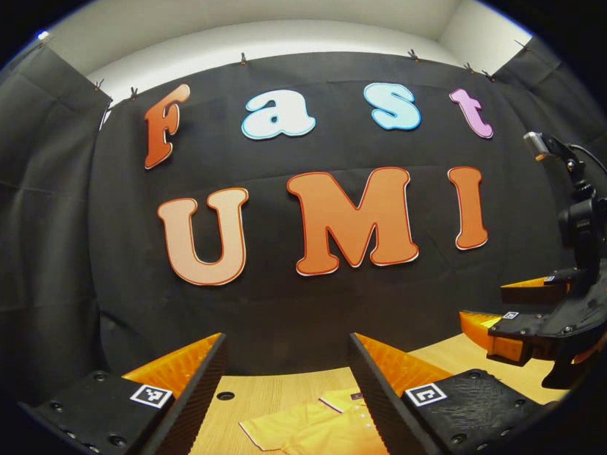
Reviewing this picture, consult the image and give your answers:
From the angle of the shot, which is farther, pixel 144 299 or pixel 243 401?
pixel 144 299

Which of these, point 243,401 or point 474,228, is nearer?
point 243,401

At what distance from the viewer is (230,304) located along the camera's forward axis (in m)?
0.659

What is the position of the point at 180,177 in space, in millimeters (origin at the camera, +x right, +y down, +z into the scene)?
(-404, -191, 684)

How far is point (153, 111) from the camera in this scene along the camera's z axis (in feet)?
2.387

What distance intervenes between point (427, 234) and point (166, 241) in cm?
85.9

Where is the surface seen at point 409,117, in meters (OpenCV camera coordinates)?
(0.415, -0.477, 0.743)

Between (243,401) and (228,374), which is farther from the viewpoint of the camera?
(228,374)

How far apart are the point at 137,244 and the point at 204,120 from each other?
0.550 metres

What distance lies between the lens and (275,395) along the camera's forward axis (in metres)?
0.523

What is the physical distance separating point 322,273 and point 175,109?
898mm

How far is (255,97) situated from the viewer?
723 mm

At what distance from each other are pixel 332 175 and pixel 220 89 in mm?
592

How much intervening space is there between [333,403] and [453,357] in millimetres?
453

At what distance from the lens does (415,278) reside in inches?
27.61

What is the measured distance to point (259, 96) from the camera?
71.6cm

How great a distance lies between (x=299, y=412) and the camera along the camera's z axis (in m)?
0.424

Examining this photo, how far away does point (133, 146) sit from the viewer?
70.3 cm

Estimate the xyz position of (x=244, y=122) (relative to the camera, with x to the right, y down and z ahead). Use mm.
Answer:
(-194, -408, 704)

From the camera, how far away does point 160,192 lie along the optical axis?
676mm

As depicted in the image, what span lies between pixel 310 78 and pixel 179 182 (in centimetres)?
65.8
